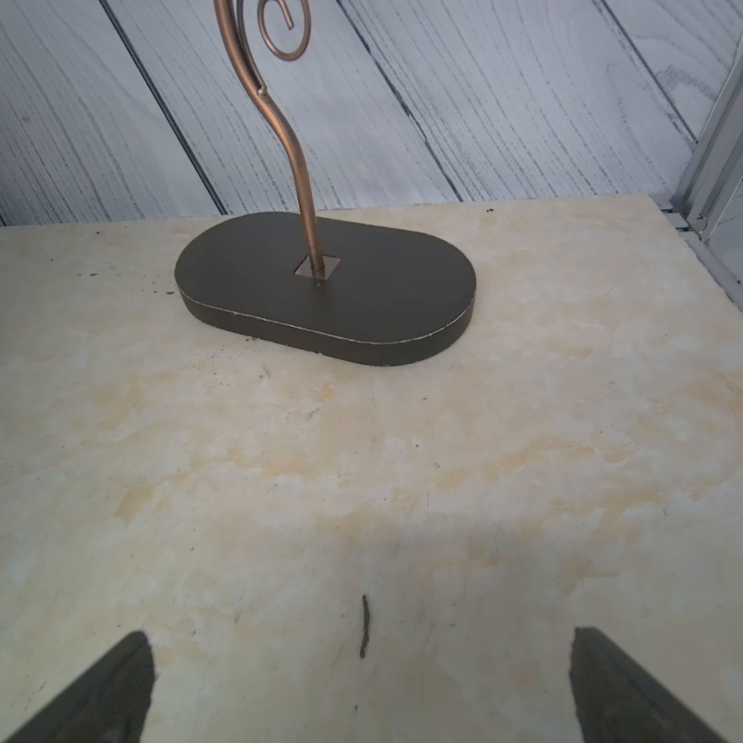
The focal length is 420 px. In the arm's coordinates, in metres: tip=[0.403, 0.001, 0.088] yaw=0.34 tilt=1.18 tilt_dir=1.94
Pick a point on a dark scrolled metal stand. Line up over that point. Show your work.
Dark scrolled metal stand: pixel (376, 301)
Where the gripper would land: (380, 693)
Offset right in the image ≈ 0.001 m
Offset up in the image ≈ 0.182 m
Image right, in the arm's axes = (cos(yaw), sin(yaw)) = (cos(0.34), sin(0.34)) = (0.943, 0.333)
Image up, in the arm's axes = (-sin(yaw), cos(yaw)) = (-0.333, 0.943)
Move = offset right × image right + offset up × image up = 0.001 × (0.943, 0.333) + 0.182 × (-0.333, 0.943) = (-0.060, 0.172) m
New position = tip + move = (0.403, 0.001) + (-0.060, 0.172) = (0.343, 0.173) m
Length of the move = √((-0.060)² + 0.172²) = 0.182 m
Lined up to begin with (within 0.02 m)? 0.182 ≥ 0.02, so no
